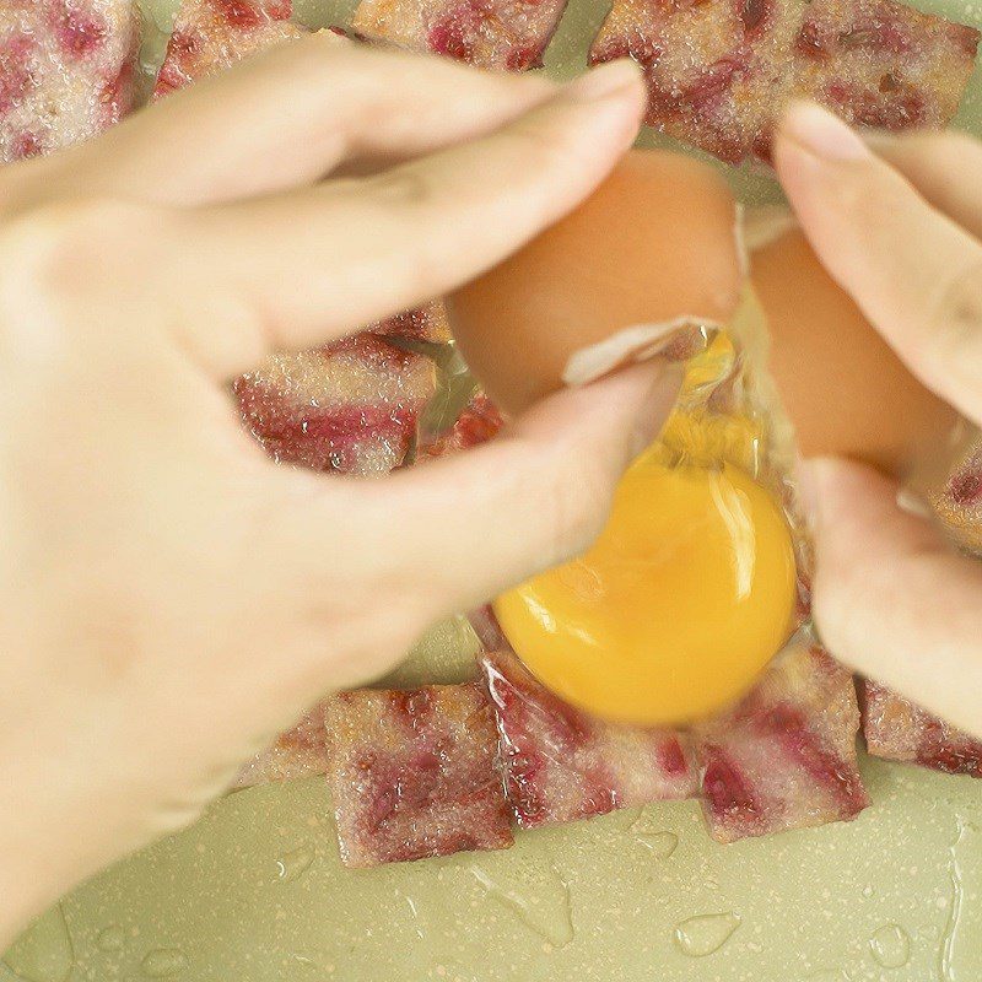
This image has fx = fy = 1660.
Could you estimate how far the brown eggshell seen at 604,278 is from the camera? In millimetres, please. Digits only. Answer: 192
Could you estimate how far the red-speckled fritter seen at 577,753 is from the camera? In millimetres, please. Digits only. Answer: 276
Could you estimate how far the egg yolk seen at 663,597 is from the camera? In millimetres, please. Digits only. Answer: 246
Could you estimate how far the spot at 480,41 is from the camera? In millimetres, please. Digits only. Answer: 277
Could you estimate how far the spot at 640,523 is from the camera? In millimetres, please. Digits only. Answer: 253
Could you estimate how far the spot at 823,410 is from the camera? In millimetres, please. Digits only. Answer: 198
